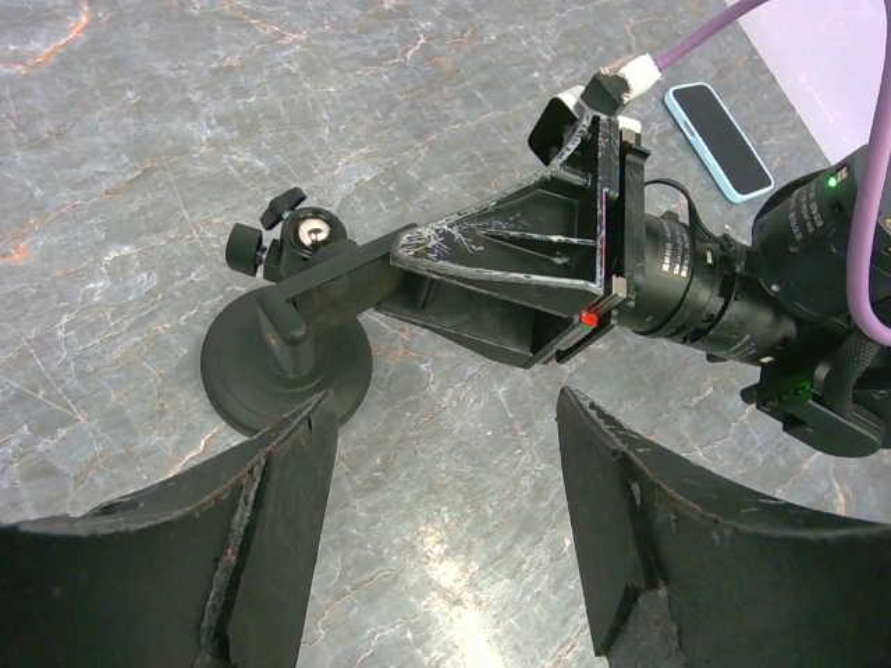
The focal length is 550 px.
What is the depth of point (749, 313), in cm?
25.7
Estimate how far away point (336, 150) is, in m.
0.45
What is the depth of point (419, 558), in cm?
36.0
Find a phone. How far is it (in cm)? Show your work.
Position in the image: (726, 149)
Opposite edges: (681, 85), (755, 196)
Apparent size = sqrt((755 - 681)^2 + (196 - 85)^2) = 133 px
Actual size ≈ 15.5 cm
Depth = focal length * actual size / apparent size = 550 * 15.5 / 133 = 64.1 cm
